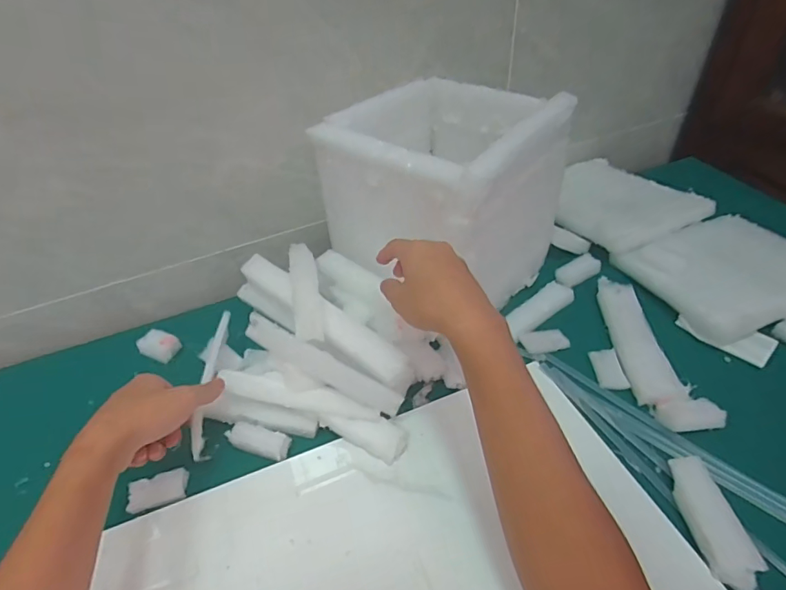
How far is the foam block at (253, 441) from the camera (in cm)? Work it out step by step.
Edge pixels: (225, 432), (287, 452)
Actual span ≈ 6.5 cm
Span in pixels = √((287 - 225)² + (452 - 432)²) = 65 px
Focal length ≈ 490 px
Distance = focal length × actual span / span in pixels = 490 × 6.5 / 65 = 49.0 cm
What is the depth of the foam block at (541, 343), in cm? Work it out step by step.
Edge pixels: (521, 344), (568, 339)
Actual span ≈ 5.6 cm
Span in pixels = √((568 - 521)² + (344 - 339)²) = 47 px
Distance = focal length × actual span / span in pixels = 490 × 5.6 / 47 = 58.4 cm
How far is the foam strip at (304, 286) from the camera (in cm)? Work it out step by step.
Edge pixels: (301, 243), (311, 341)
Actual span ≈ 10.7 cm
Span in pixels = √((311 - 301)² + (341 - 243)²) = 99 px
Distance = focal length × actual span / span in pixels = 490 × 10.7 / 99 = 53.0 cm
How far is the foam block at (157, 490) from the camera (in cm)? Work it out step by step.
Edge pixels: (127, 498), (188, 479)
Actual span ≈ 6.0 cm
Span in pixels = √((188 - 127)² + (498 - 479)²) = 64 px
Distance = focal length × actual span / span in pixels = 490 × 6.0 / 64 = 45.9 cm
